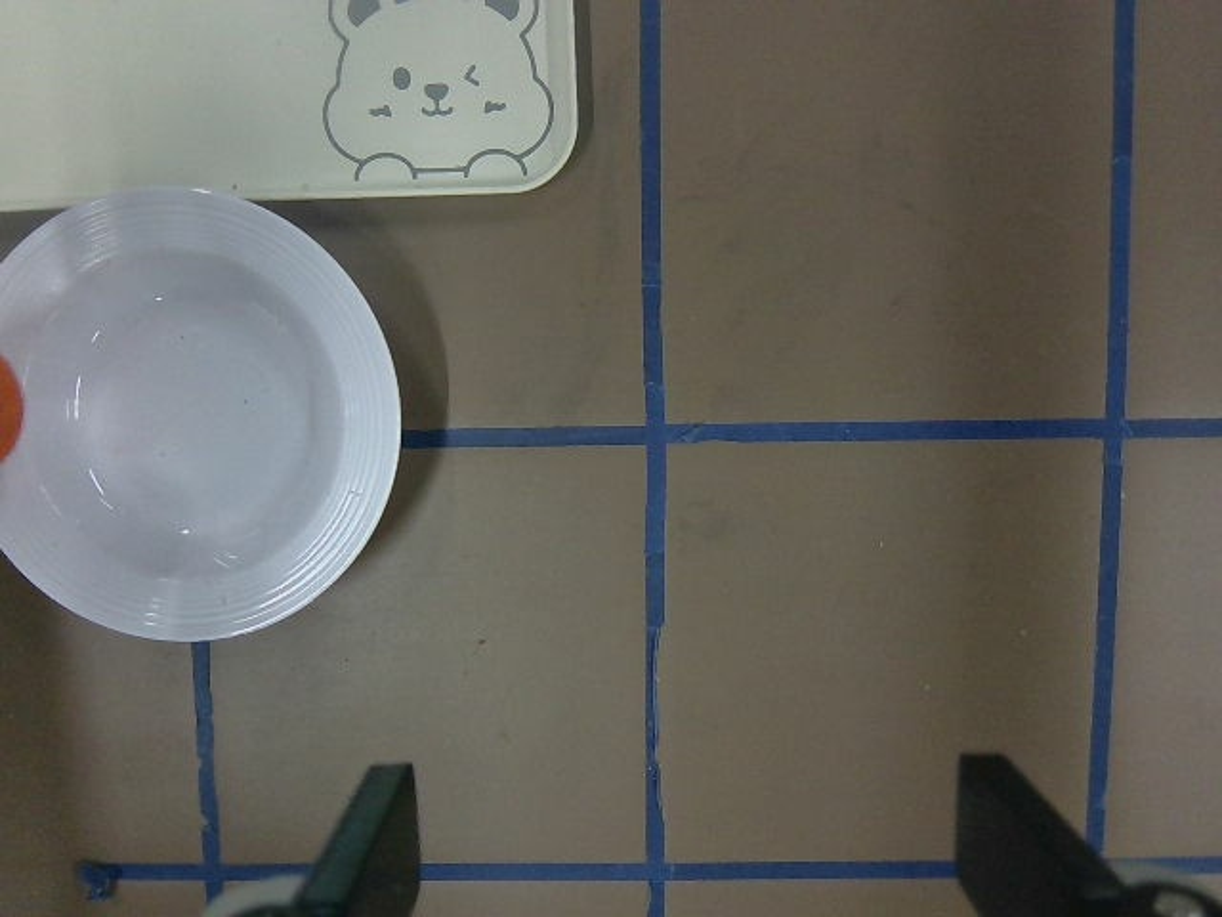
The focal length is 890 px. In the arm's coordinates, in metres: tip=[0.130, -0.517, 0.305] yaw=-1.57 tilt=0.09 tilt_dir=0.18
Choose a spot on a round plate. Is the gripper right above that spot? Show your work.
Round plate: at (197, 472)
Where the gripper would land: (649, 551)
Gap right in the picture: about -0.236 m
Gap up in the picture: about 0.047 m
Picture right, in the arm's axes = (cos(yaw), sin(yaw)) = (cos(-1.57), sin(-1.57)) = (0.001, -1.000)
Picture up, in the arm's axes = (-sin(yaw), cos(yaw)) = (1.000, 0.001)
Move = gap right * picture right + gap up * picture up = -0.236 * (0.001, -1.000) + 0.047 * (1.000, 0.001) = (0.047, 0.236) m
Target = tip + move = (0.130, -0.517) + (0.047, 0.236) = (0.177, -0.281) m
Length of the move = sqrt(0.047^2 + 0.236^2) = 0.241 m
Lined up (within 0.02 m)? 0.241 >= 0.02, so no
